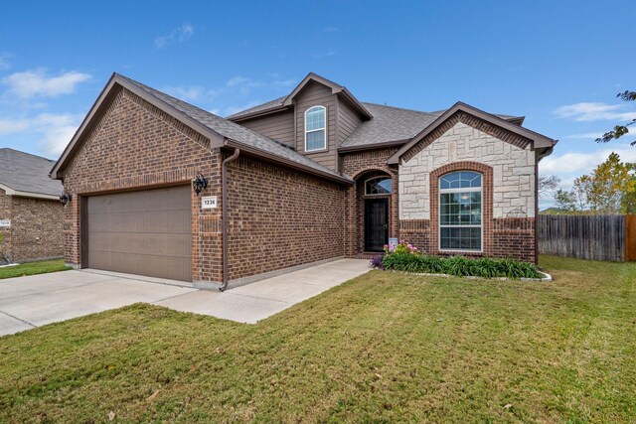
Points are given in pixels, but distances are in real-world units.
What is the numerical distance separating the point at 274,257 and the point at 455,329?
5021mm

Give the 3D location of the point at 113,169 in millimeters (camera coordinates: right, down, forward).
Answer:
(-5969, -1249, 8625)

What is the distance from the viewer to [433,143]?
368 inches

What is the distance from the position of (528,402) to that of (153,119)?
8952 millimetres

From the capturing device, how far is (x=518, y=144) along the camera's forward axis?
8.31m

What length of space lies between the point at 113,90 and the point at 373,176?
9.34 meters

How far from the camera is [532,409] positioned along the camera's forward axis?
92.6 inches

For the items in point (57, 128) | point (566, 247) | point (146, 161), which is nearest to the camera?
point (146, 161)

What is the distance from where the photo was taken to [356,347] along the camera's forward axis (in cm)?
350

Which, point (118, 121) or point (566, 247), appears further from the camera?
point (566, 247)

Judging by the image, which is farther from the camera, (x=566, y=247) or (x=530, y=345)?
(x=566, y=247)

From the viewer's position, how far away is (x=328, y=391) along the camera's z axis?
2611 millimetres

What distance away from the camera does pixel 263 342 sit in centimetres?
366

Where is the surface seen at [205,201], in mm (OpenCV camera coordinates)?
(-2556, -248, 6688)

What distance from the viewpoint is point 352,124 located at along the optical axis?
13359 mm

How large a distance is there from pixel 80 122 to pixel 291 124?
766 cm

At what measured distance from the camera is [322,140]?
1247 centimetres

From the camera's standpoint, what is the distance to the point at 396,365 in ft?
10.00

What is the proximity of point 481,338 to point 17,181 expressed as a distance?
17965 mm

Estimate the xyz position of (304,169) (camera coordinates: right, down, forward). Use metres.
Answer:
(-0.40, -1.29, 8.88)

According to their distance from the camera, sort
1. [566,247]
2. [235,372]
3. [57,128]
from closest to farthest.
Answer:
1. [235,372]
2. [566,247]
3. [57,128]

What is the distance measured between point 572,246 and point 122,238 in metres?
16.3

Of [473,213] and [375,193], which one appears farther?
[375,193]
